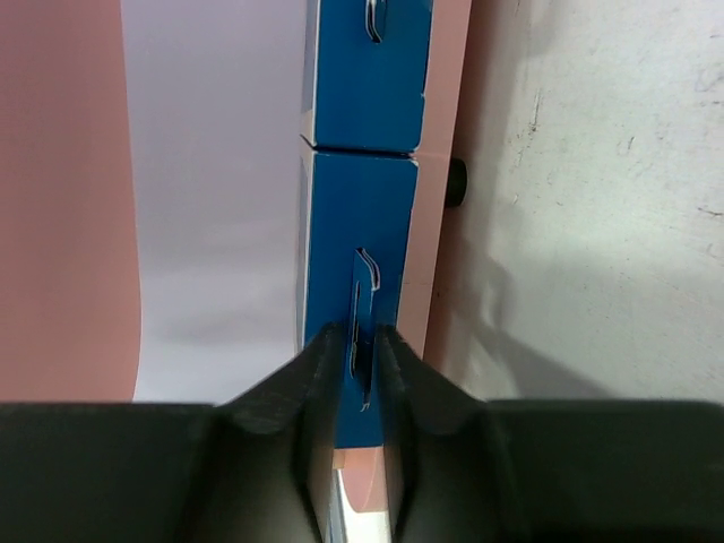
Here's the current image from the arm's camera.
What distance separates point (248, 320) from the camera, in mm? Tell me briefly.
Answer:
Point (248, 320) sits about 497 mm away.
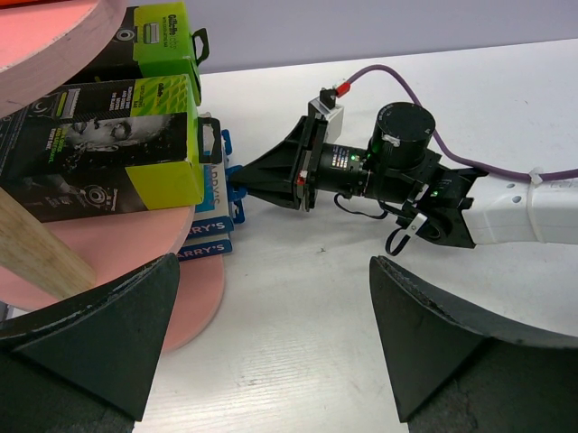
What distance separates point (113, 379) from the camera, in mm? Tell me briefly.
Answer:
Point (113, 379) sits about 93 mm away.
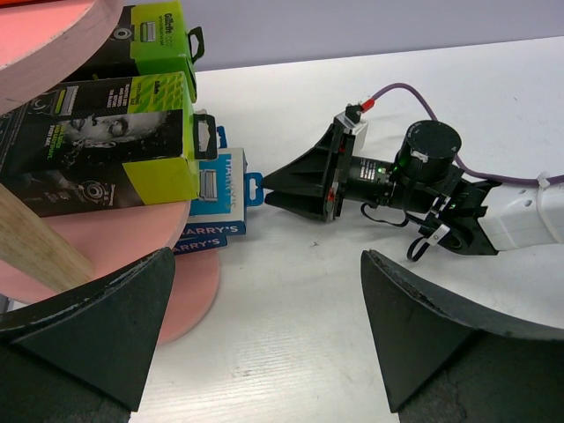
What distance separates point (19, 36) from the camera, in mm? Tell me briefly.
Answer:
Point (19, 36) sits about 131 mm away.
